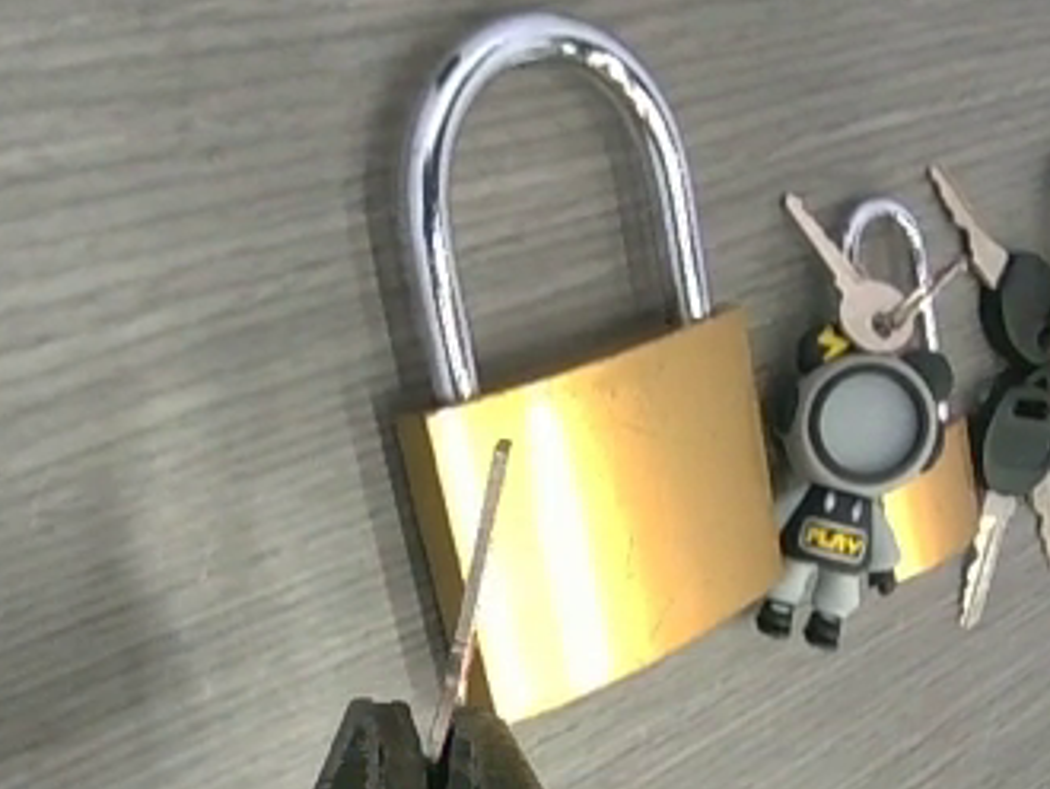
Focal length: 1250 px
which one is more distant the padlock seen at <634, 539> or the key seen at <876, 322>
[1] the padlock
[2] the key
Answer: 2
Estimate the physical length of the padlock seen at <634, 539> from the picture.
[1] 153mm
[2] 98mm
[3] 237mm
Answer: 2
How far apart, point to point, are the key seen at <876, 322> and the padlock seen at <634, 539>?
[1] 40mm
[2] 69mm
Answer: 2
